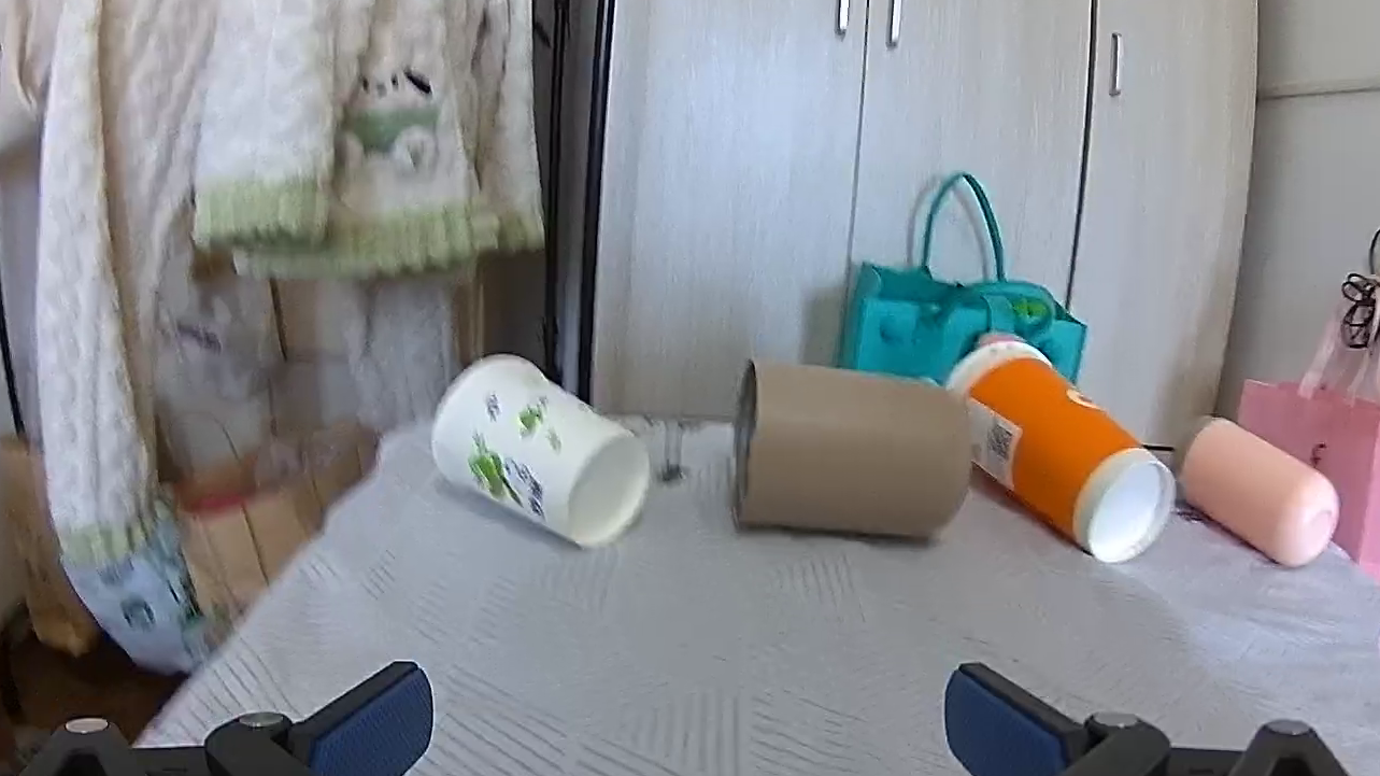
Prompt: If the arm was aimed at the white cup at pixel [540, 463] but stopped at the orange cup at pixel [1064, 460], on which side of its target did it miss, left or right?
Response: Right.

Prompt: With x counting up from the image's left edge, would assigning the pink cup at pixel [1261, 491]'s x to the white cup at pixel [540, 463] by mistake give an x that is too small or too large?
Response: Too large.

Prompt: Which side of the pink cup at pixel [1261, 491], left or right as the camera sees it, would you poke so that it slides farther from the tan cup at pixel [854, 463]?
Response: Left.

Prompt: Which of the orange cup at pixel [1064, 460] or the tan cup at pixel [854, 463] would come nearer the other if slid rightward in the camera's view?
Response: The tan cup.

